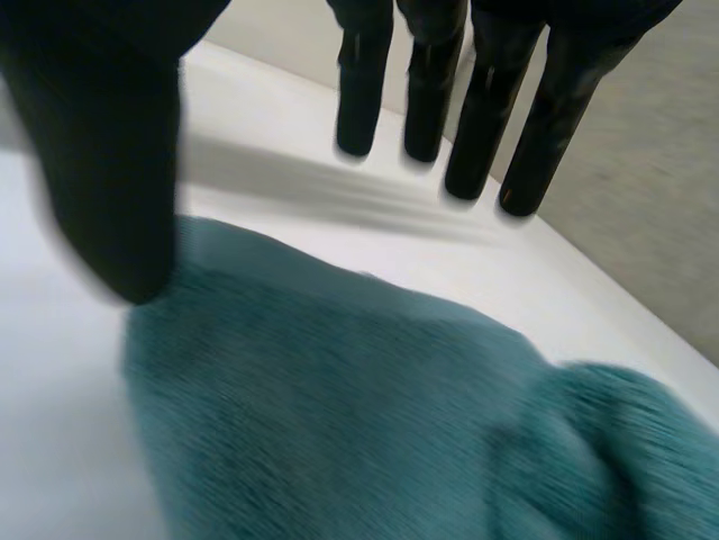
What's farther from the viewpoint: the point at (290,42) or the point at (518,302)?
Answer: the point at (290,42)
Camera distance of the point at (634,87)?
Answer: 24 in
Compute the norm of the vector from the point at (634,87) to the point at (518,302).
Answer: 16 in
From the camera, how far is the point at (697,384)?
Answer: 18 in
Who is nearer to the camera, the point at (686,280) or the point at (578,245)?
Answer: the point at (686,280)
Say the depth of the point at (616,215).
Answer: 24 in
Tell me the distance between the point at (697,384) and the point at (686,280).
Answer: 6 in
